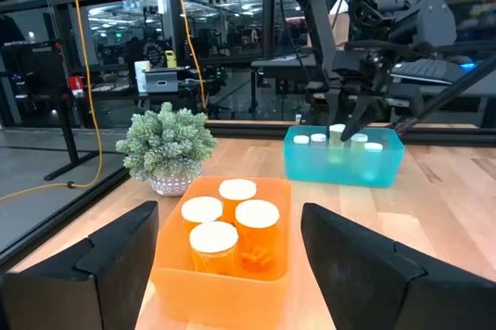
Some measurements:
The teal tray at x=343, y=164 is located 429 mm from the end effector's fingertips.
In my own camera frame, to point at the orange bin at x=232, y=302 I have to go down.
Measured along the approach axis, the fingertips are short of the orange bin at x=232, y=302 by 99 mm.
